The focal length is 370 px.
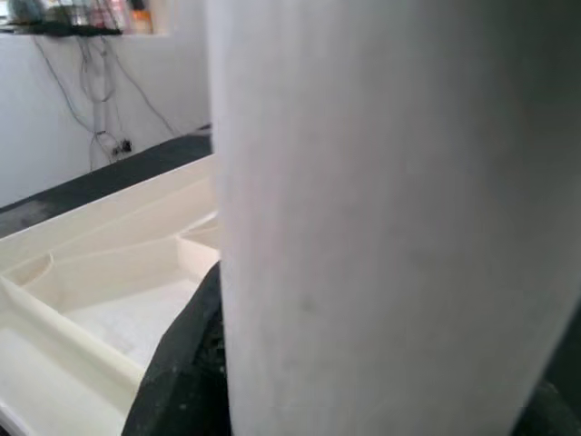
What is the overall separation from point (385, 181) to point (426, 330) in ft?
0.08

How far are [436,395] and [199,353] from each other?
4.2cm

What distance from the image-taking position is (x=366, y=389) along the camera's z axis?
6.0cm

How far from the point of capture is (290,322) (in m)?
0.06

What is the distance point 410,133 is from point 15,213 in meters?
0.44

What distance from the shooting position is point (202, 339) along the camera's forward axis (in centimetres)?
6.8

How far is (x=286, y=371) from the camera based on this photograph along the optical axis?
0.203ft

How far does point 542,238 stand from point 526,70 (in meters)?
0.02

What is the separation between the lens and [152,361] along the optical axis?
0.07 meters

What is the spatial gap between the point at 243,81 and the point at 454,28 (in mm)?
27

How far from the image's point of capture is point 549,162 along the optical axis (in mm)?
48

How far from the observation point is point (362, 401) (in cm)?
6.1

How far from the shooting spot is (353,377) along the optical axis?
0.195ft

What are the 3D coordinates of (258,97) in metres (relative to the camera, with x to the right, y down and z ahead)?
(-0.004, -0.016, 0.051)

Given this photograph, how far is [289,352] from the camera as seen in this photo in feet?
0.20

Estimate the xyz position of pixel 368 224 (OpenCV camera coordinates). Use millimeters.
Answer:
(11, 1, 50)

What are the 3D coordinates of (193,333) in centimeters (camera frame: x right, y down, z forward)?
(-1.7, 2.2, 6.9)
